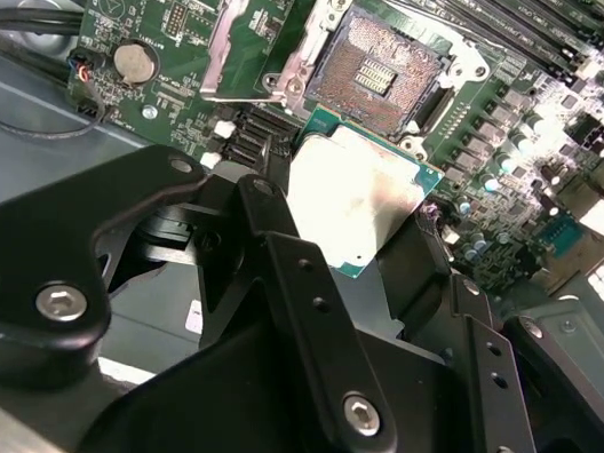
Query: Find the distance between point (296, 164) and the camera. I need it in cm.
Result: 13.6
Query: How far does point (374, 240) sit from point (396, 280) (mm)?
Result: 16
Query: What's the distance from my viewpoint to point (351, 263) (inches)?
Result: 6.3
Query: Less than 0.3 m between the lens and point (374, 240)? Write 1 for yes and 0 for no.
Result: 1
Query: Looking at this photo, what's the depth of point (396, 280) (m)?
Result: 0.144
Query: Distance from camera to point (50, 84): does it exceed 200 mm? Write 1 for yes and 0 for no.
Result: 1
